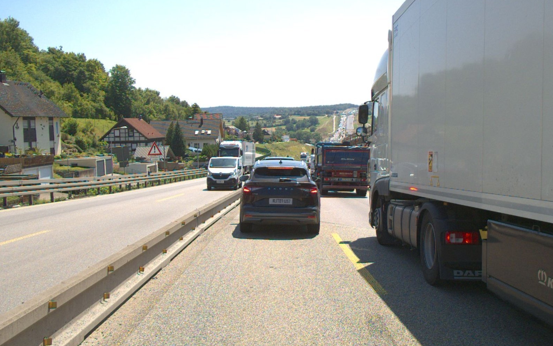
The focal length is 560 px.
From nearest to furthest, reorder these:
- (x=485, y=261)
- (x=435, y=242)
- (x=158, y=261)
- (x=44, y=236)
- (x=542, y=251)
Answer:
(x=542, y=251) → (x=485, y=261) → (x=435, y=242) → (x=158, y=261) → (x=44, y=236)

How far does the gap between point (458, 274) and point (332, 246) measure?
4.38 m

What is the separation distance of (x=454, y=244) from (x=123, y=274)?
3843mm

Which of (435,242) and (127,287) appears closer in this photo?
(127,287)

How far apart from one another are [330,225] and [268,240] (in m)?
3.47

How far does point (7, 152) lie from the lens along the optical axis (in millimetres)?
67399

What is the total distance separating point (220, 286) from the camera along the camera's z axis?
7.04 meters

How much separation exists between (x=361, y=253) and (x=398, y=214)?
0.92m

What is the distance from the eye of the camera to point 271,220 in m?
11.8

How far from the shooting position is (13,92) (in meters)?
77.6

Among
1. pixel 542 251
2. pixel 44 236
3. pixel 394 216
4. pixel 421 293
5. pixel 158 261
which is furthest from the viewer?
pixel 44 236

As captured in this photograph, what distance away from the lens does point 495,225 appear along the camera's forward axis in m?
6.53

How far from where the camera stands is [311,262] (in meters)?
8.92

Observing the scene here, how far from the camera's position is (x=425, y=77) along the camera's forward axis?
7.74 meters

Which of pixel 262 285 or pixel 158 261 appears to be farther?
pixel 158 261

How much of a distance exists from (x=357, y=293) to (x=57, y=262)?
195 inches

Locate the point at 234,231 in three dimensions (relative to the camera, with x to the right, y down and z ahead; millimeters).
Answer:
(-979, 1288, 13030)

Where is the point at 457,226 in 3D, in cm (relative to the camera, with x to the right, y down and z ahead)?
(215, 61, 667)

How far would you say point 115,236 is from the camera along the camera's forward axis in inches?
475

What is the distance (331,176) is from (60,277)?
2258 centimetres

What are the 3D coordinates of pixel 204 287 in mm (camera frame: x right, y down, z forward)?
(-901, 1360, 7063)

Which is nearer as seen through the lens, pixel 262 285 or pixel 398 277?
pixel 262 285

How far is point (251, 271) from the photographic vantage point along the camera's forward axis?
8.16 meters
